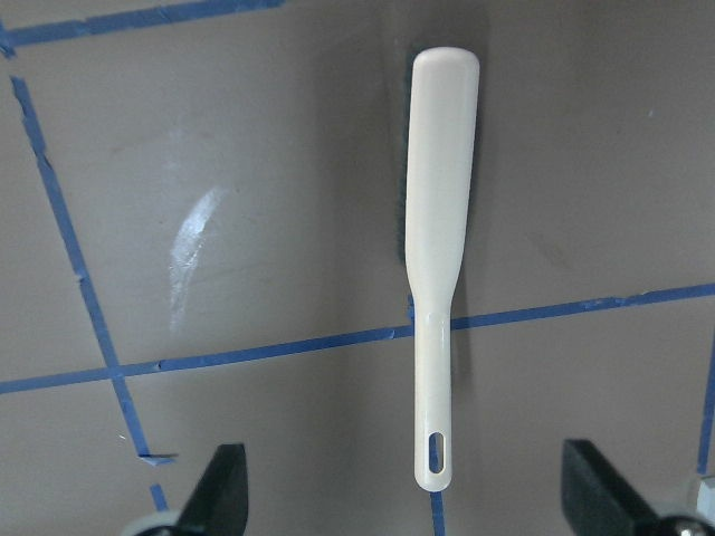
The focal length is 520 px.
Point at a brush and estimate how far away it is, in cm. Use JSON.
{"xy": [445, 73], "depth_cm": 29.2}
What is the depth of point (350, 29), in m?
0.332
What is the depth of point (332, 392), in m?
0.423
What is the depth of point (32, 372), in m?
0.405
